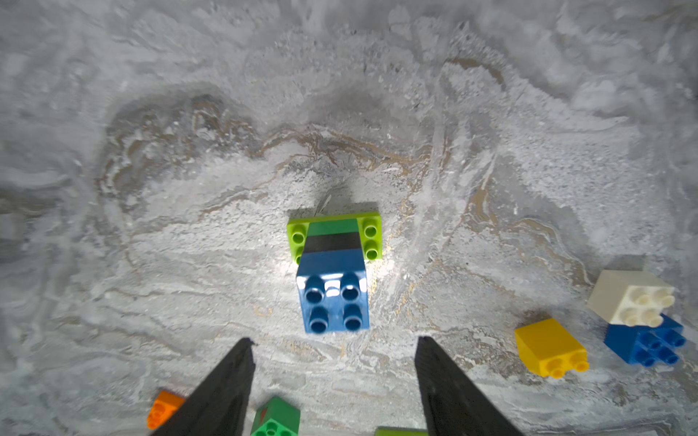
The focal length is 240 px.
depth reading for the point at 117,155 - 6in
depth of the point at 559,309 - 8in
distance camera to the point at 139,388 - 9in
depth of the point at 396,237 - 7in
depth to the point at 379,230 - 6in
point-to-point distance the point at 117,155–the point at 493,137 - 9in
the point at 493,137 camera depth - 6in
